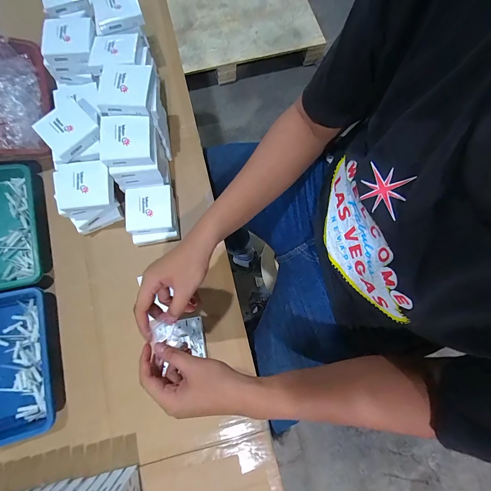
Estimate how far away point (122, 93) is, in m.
0.439
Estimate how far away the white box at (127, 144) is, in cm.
45.4
